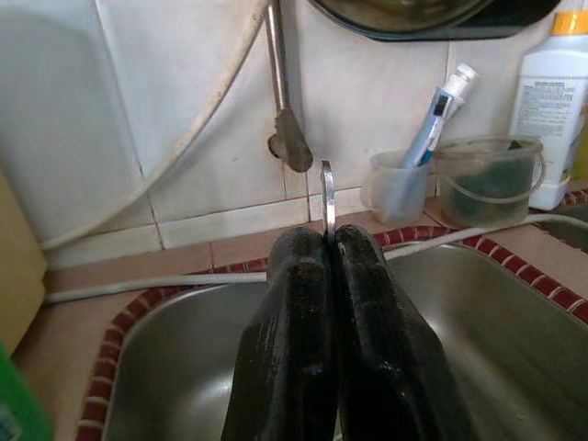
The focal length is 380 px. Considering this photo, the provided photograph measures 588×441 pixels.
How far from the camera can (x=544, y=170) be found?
424 millimetres

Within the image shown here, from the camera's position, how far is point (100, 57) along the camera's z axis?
355 millimetres

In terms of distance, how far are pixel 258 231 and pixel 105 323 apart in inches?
8.03

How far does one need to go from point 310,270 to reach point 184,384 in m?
0.385

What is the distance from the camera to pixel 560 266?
1.201ft

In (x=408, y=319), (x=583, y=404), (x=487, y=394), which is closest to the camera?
(x=408, y=319)

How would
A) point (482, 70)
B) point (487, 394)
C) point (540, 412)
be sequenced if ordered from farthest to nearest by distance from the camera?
1. point (482, 70)
2. point (487, 394)
3. point (540, 412)

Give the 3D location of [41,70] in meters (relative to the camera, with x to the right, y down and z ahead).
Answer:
(-0.241, -0.140, 0.346)

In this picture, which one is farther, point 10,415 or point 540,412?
point 540,412

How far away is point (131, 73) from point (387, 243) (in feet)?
1.090

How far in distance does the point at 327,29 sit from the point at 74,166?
0.308 metres

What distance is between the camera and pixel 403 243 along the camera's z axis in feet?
1.421

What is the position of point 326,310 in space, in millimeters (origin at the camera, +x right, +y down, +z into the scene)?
(5, 16, 64)

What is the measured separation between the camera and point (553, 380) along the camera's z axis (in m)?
0.343

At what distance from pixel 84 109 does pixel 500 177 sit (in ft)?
1.459

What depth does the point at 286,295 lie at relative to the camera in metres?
0.066

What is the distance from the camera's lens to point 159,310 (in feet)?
1.208

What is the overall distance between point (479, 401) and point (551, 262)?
17.2 cm

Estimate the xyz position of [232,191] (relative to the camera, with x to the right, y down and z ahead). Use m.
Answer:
(-0.077, -0.032, 0.447)

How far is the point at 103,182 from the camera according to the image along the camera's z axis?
1.311 feet

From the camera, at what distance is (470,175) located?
405 millimetres

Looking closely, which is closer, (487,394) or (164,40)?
(164,40)

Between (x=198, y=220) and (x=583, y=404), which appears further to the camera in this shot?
(x=198, y=220)
